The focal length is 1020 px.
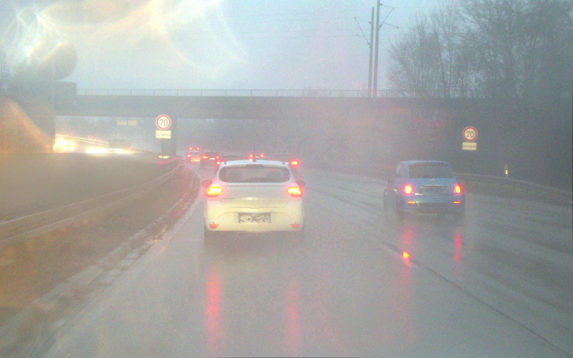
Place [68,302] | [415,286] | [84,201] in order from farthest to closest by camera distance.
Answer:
1. [415,286]
2. [84,201]
3. [68,302]

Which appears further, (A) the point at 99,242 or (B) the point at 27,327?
(A) the point at 99,242

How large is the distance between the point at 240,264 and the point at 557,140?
1417 inches

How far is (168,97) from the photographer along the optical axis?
5015 cm

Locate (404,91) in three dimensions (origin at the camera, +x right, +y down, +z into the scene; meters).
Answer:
(5.95, -4.12, 50.60)

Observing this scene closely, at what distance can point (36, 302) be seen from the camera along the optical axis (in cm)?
1024

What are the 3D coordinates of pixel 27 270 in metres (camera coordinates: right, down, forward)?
(-3.25, 1.19, 12.92)

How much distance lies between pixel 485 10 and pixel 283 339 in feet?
120

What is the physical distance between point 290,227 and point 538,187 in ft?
117

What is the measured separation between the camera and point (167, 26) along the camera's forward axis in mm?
49837

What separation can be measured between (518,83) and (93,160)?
827 inches

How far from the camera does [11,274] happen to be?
1226 centimetres

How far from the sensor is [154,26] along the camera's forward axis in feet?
163

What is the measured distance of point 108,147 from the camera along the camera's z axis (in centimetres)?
4972

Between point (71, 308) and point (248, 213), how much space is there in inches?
244

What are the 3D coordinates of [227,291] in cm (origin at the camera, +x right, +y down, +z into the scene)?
(-90, 182, 1618)

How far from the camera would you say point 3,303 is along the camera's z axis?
1002cm

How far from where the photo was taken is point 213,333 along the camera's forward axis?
16.2m

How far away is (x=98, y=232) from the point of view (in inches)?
735

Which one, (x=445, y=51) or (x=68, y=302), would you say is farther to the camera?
(x=445, y=51)

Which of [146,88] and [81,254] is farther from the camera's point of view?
[146,88]

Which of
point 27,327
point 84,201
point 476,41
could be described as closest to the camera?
point 27,327

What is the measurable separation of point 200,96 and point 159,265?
8.52 m
